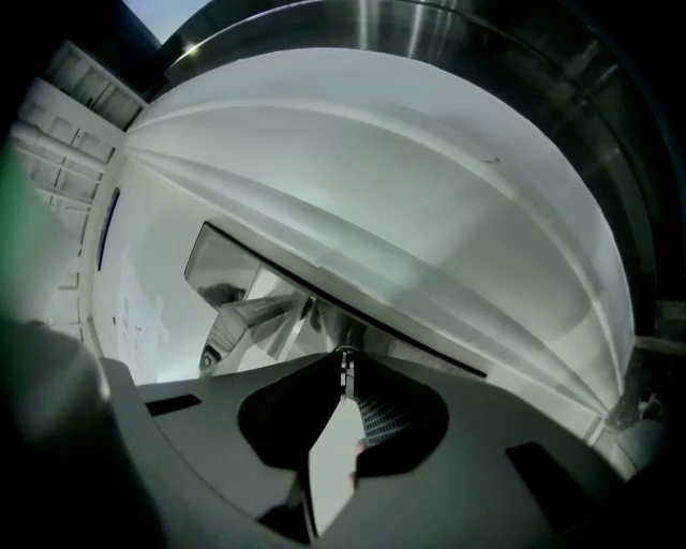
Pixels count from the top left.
Looking at this photo, what's the depth of the lock plate near (232, 264) (inches)? Digits only.
5.2
Estimate the camera's range to the spot at pixel (278, 152). Give it in inches. Digits only.
3.9
Distance from the lock plate near (232, 264) to the spot at pixel (488, 312) (inches)? Digits only.
8.3
How far does the camera sit from the spot at pixel (465, 235) (inches)? Digits only.
3.3
distance from camera to the spot at pixel (301, 147) (inches)? Digits only.
3.7
